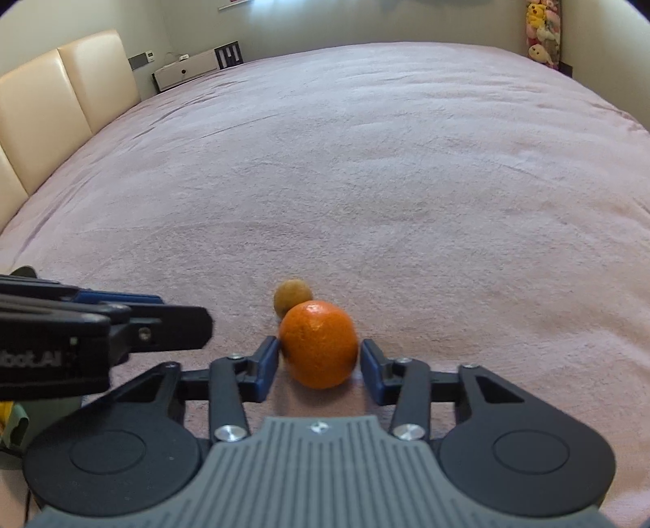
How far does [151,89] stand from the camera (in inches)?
57.49

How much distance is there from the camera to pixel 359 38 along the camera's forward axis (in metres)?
1.53

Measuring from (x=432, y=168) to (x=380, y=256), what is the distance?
5.21 inches

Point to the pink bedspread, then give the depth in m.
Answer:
(365, 182), 0.279 m

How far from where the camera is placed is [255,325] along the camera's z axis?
0.645ft

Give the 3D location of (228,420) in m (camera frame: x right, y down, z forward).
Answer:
(-0.021, 0.034, 0.062)

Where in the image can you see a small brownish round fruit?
(293, 297)

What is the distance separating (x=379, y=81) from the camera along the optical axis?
1.775 feet

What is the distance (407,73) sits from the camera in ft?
1.85

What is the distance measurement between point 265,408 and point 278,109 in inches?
20.13

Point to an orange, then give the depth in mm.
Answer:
(318, 343), 128 mm

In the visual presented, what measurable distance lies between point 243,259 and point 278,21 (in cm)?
206.7

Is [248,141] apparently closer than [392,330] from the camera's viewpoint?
No

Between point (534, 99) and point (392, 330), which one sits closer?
point (392, 330)

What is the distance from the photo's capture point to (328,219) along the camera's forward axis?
25.2 cm

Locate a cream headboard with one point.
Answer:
(48, 106)

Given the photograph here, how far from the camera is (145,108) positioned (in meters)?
1.01

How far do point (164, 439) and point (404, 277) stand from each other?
6.85 inches

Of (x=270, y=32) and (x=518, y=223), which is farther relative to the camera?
(x=270, y=32)

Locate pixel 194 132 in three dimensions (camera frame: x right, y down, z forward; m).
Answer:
(-0.253, -0.284, 0.527)

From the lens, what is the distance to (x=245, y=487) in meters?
0.04
